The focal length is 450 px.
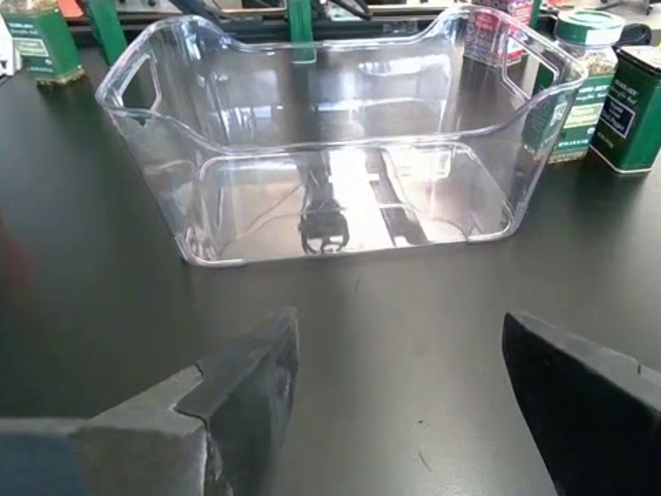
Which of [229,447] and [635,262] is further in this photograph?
[635,262]

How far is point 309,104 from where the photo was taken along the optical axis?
1.248 ft

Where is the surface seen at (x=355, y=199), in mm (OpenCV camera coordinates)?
(15, -29, 262)

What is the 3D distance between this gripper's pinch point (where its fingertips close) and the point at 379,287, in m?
0.166

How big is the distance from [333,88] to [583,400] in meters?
0.345

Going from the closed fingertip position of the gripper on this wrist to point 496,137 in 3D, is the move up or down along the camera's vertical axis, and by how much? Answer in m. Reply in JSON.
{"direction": "up", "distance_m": 0.081}

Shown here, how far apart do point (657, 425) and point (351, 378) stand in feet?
0.585

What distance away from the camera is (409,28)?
664 mm

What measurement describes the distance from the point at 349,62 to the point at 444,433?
0.288 meters

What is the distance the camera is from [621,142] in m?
0.348

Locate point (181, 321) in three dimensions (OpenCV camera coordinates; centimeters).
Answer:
(-8.5, 4.2, 26.2)

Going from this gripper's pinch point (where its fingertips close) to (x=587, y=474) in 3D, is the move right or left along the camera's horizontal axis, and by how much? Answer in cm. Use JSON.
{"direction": "right", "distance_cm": 2.4}

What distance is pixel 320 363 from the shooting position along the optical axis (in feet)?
0.767

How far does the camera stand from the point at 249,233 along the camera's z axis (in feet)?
0.908

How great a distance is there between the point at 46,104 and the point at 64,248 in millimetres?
295

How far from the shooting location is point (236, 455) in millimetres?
72

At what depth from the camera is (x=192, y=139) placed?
0.751ft

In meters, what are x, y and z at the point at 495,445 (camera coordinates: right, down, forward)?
(0.073, 0.088, 0.193)

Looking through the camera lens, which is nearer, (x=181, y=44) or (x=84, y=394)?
(x=84, y=394)

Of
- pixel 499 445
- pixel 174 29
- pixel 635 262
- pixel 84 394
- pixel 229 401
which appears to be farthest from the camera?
pixel 174 29

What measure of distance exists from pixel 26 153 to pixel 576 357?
19.55 inches

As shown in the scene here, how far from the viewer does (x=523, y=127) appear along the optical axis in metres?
0.241

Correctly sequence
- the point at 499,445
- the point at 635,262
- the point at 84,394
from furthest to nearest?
the point at 635,262
the point at 84,394
the point at 499,445

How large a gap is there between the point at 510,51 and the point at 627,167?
0.145 metres

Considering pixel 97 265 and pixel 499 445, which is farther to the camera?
pixel 97 265

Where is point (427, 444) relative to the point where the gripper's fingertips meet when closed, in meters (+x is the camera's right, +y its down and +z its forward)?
(0.025, 0.068, 0.088)

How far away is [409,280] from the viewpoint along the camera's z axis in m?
0.277
